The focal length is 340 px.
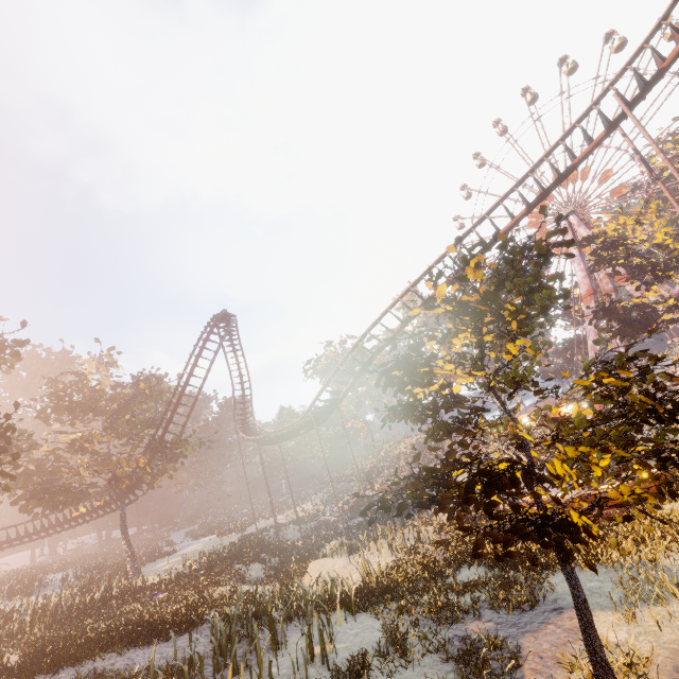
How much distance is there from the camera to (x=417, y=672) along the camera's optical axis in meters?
7.18

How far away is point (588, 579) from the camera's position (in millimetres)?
8883

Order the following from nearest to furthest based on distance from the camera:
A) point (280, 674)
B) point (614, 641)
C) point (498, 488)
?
point (498, 488), point (614, 641), point (280, 674)

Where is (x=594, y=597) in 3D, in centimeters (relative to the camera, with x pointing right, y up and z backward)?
(607, -615, -808)

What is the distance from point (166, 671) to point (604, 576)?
1198 centimetres

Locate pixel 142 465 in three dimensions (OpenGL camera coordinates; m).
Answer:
(-16.86, -10.77, -29.08)

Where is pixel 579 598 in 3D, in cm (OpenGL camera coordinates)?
(405, -438, -573)

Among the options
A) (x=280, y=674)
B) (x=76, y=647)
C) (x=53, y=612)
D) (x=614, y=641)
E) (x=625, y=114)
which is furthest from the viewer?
(x=53, y=612)

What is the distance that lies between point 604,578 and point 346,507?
1101 inches

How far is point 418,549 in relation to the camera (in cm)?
1602

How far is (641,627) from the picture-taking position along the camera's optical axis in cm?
676

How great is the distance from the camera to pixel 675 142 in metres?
58.1

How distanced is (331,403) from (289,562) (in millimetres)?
12873

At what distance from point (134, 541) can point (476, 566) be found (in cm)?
7118

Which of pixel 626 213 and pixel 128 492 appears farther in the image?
pixel 626 213

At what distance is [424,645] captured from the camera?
7.98 meters

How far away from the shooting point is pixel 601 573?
8.98 meters

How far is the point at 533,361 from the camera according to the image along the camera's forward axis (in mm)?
8258

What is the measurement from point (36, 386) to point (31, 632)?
66.2m

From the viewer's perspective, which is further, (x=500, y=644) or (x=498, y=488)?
(x=500, y=644)

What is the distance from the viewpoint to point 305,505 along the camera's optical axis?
4750 centimetres

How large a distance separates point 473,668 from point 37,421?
75.1 meters

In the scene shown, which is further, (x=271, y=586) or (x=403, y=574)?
(x=271, y=586)
